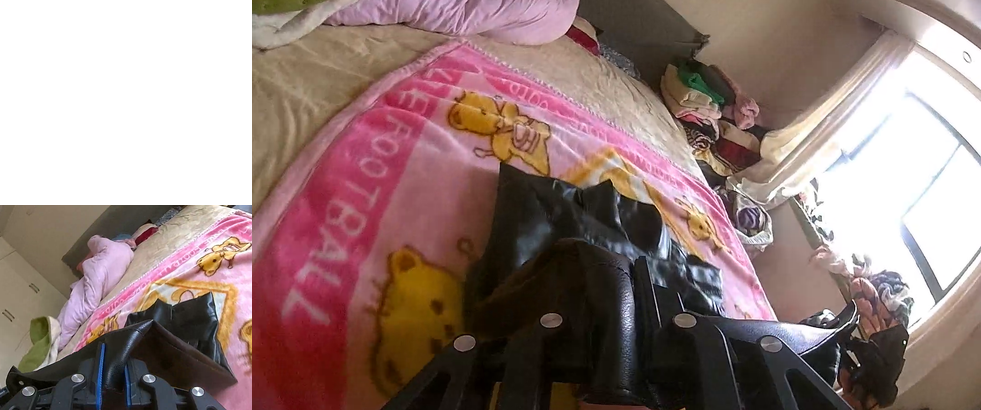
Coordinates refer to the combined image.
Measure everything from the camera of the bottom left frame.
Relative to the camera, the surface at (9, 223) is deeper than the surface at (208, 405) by 219.4 cm.
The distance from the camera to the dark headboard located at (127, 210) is 181.4 cm.
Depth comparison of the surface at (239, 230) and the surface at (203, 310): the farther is the surface at (239, 230).
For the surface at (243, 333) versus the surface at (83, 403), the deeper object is the surface at (243, 333).
